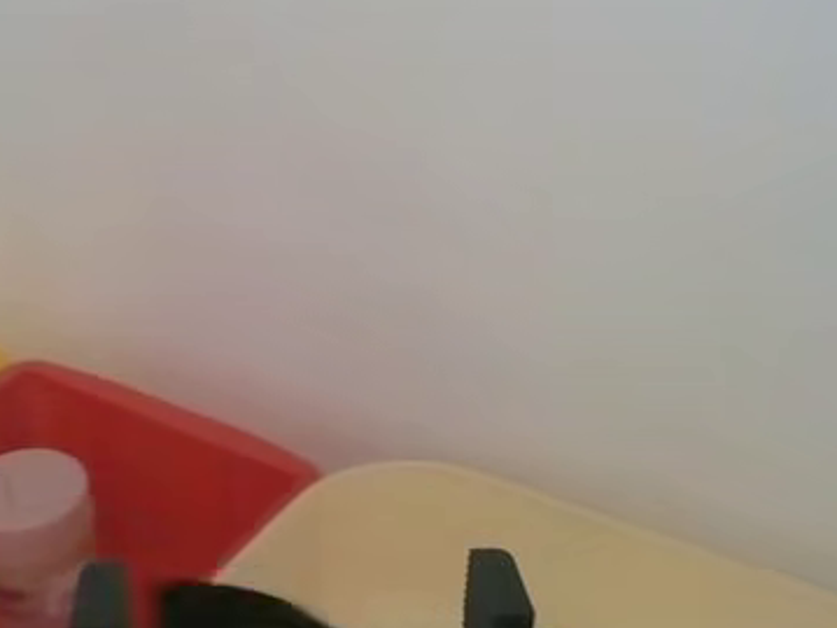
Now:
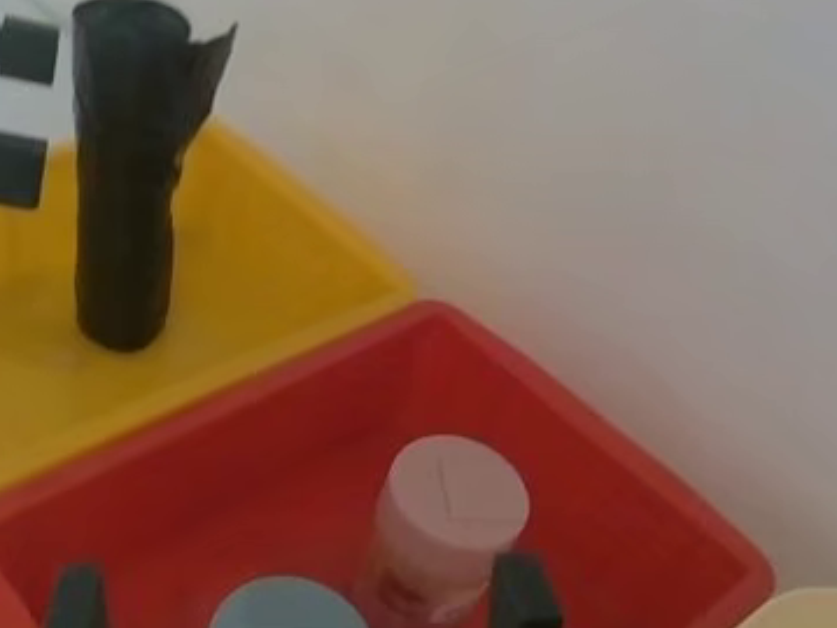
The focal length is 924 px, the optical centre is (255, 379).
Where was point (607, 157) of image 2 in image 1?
[124, 203]
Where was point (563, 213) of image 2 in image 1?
[117, 261]
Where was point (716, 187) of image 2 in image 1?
[198, 196]
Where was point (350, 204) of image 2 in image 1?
out of view
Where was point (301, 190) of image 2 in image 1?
out of view
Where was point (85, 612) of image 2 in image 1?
on the gripper
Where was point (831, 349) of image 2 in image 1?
[322, 289]
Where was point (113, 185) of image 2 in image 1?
out of view
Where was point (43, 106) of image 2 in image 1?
out of view
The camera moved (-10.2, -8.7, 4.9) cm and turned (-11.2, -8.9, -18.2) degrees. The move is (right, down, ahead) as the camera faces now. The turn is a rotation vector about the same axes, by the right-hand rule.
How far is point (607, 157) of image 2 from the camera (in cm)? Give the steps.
Match in image 1: (124, 203)
Lens distortion: small
Without the rotation = (124, 203) rotated by (11.2, 8.9, 18.2) degrees = (357, -1)
Parallax in x = 357 - 607 = -250 px
Pixels from centre = 357 - 255 = 102 px
Depth = (focal length * move right - pixels from centre * move ahead) / parallax = (924 * (-10.2) - 102 * 4.9) / (-250) = (-9424.8 - 499.8) / (-250) = -9924.6 / (-250) = 39.7 cm
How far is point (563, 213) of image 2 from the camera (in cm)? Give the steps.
Match in image 1: (117, 261)
Lens distortion: small
Without the rotation = (117, 261) rotated by (11.2, 8.9, 18.2) degrees = (331, 58)
Parallax in x = 331 - 563 = -232 px
Pixels from centre = 331 - 255 = 76 px
Depth = (focal length * move right - pixels from centre * move ahead) / parallax = (924 * (-10.2) - 76 * 4.9) / (-232) = (-9424.8 - 372.4) / (-232) = -9797.2 / (-232) = 42.2 cm
